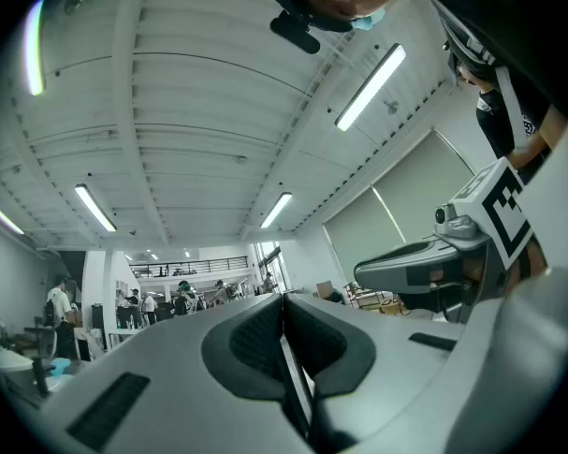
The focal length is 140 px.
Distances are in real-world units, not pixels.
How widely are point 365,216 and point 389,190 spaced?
0.840m

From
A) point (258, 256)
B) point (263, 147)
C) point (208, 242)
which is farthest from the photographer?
point (258, 256)

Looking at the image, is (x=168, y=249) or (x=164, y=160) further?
(x=168, y=249)

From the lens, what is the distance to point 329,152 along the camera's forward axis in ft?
7.663

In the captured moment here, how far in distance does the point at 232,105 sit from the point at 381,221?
3.517m

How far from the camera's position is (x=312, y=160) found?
7.937ft

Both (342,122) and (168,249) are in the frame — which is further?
(168,249)

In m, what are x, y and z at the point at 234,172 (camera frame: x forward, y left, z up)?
(2.184, 0.822, 0.902)

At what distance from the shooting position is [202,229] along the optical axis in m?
3.373

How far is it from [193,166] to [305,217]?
11.180ft

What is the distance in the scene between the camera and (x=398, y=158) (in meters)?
2.295

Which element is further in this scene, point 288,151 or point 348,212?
point 348,212

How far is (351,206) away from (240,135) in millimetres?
3008

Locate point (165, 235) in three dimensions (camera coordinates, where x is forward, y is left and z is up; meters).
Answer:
(2.760, 2.809, -0.205)

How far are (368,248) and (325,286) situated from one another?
1.700m

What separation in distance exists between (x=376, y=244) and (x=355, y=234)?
0.601 metres

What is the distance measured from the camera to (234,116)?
1.396 metres

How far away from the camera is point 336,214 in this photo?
3.802 metres

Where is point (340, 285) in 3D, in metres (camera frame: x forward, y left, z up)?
(3.717, -1.599, -1.659)

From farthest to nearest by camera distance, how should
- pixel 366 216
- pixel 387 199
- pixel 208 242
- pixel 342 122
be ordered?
pixel 208 242
pixel 366 216
pixel 387 199
pixel 342 122

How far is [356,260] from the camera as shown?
341.9cm

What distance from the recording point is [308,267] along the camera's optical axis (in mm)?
4619

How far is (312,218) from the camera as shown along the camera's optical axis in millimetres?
4364
